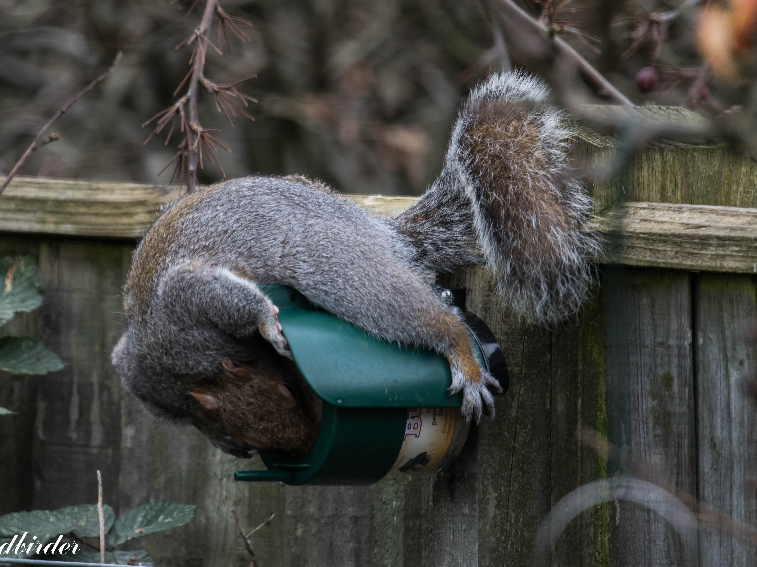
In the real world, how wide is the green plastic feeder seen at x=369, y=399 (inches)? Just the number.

4.5

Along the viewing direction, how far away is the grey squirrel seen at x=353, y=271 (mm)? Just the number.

1055

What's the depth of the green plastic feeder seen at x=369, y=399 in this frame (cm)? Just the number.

96.5

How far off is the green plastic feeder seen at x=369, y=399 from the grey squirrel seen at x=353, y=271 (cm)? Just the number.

13.3

